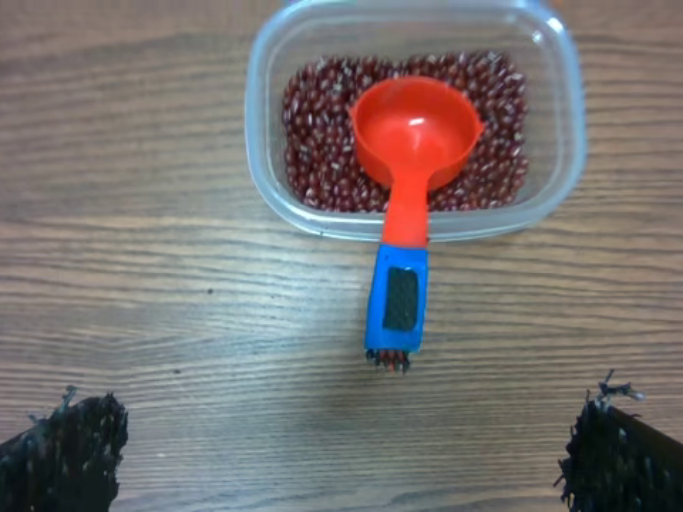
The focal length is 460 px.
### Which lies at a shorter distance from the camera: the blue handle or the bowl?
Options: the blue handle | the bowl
the blue handle

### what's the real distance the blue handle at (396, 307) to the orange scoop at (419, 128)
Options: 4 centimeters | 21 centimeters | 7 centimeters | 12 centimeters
12 centimeters

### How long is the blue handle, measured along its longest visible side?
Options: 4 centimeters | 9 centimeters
4 centimeters

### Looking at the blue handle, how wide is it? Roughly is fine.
2 centimeters.

